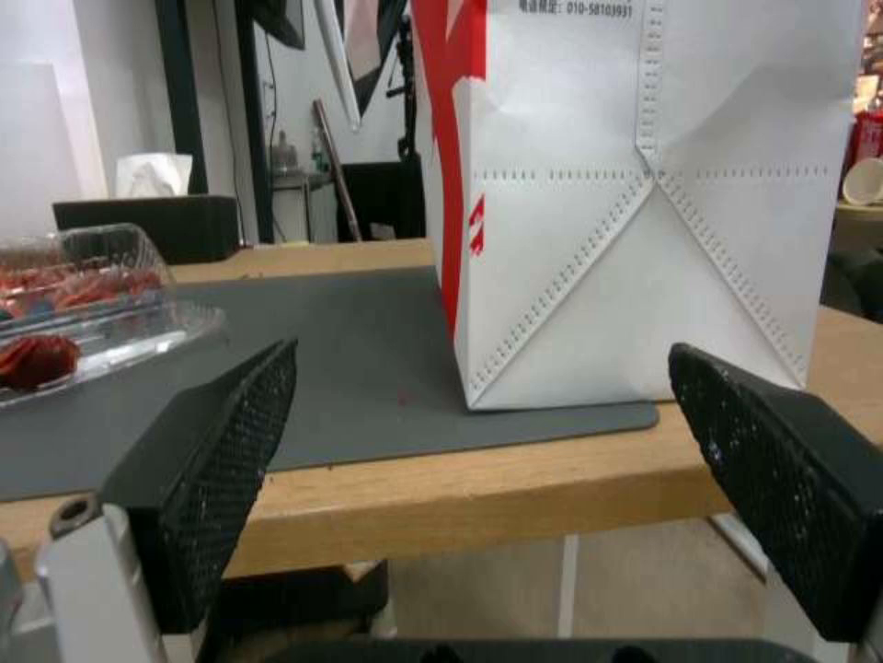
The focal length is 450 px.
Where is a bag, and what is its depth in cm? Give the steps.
Pixel: (624, 204)
Endpoints: (464, 204), (834, 204)
Size in pixels = 834 - 464 = 370 px
True size ≈ 19.7 cm
Depth = focal length · true size / size in pixels = 450 · 19.7 / 370 = 24.0 cm
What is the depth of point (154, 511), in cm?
6.7
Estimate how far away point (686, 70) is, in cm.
21.9
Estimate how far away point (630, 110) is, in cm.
22.1
